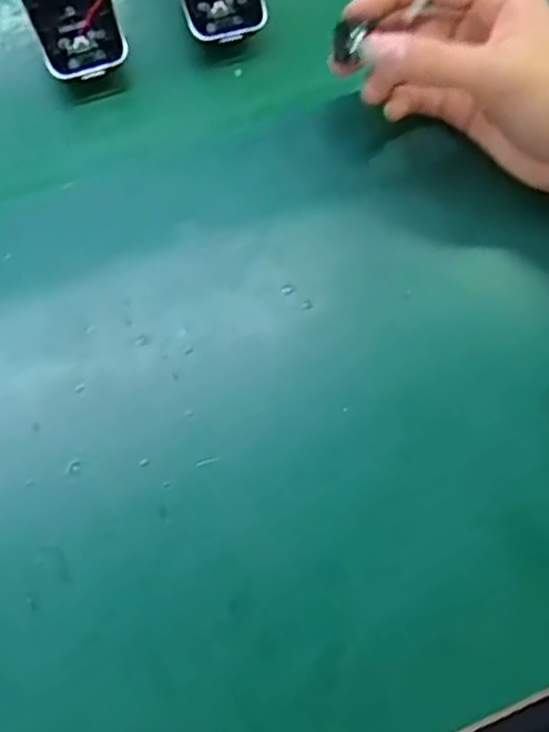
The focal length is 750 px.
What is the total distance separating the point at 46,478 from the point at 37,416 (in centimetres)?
2.9

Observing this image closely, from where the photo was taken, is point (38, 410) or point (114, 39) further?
point (114, 39)

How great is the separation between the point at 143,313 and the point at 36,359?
0.055 metres

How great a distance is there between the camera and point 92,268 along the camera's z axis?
365 mm

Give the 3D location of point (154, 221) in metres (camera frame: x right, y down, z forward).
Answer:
(-0.062, -0.075, 0.379)

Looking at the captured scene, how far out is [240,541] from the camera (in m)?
0.342

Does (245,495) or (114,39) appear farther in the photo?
(114,39)

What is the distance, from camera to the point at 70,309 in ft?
1.176

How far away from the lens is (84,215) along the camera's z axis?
377mm

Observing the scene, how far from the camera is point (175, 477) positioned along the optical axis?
13.53 inches

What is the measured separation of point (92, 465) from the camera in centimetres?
34.1

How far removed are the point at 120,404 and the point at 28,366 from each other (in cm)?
4.7

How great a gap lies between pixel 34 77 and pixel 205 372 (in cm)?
19.9

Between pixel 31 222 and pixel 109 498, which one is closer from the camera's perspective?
pixel 109 498

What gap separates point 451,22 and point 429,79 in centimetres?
4.1

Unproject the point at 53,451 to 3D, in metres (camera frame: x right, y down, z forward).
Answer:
(-0.100, 0.038, 0.341)

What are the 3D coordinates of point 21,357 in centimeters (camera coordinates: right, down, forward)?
(-11.9, -0.4, 35.0)

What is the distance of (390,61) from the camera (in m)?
0.338

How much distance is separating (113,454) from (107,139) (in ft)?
0.574

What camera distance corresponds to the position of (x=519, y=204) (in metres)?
0.386

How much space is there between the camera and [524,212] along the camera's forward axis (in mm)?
385
